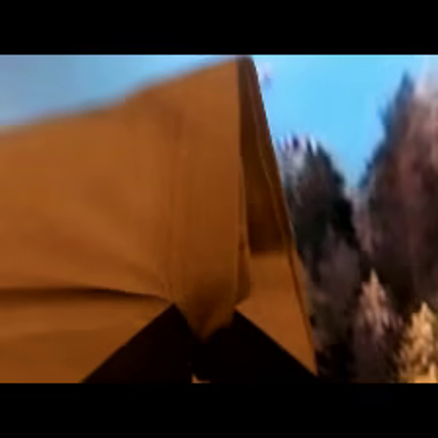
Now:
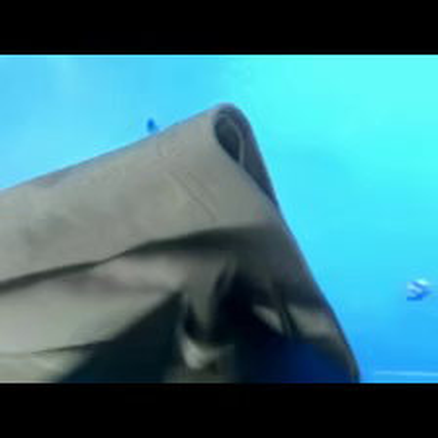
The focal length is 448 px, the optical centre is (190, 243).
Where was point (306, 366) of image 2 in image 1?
on the gripper
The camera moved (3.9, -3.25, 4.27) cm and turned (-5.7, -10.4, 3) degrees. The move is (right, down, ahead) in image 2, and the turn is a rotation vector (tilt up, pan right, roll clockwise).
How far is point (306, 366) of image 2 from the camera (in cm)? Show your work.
Same point in image 1: it moves with the camera, so can't triangulate
Depth by eye ~ 10.4 cm
